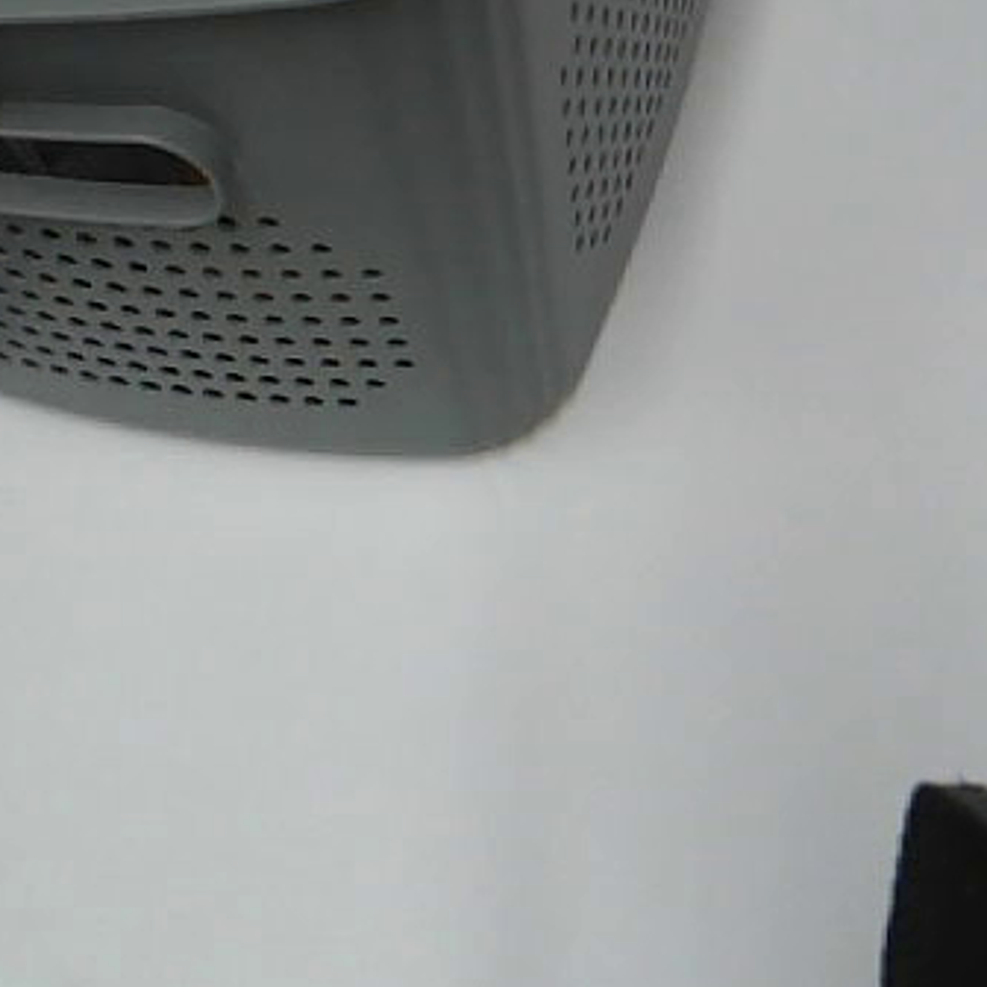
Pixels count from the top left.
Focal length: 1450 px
Measure how far the perforated grey basket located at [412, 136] is from the gripper's fingertips.
(A) 350 millimetres (B) 217 millimetres
Answer: B
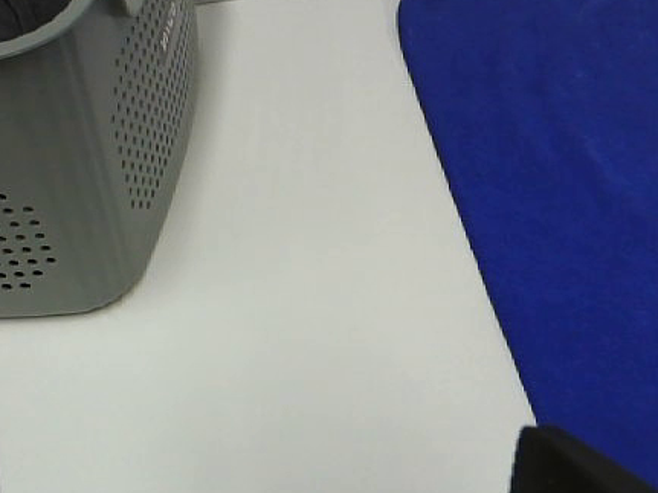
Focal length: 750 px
Measure how far the perforated grey basket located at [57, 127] is from the gripper's fingertips.
(A) 271 millimetres (B) 439 millimetres
Answer: A
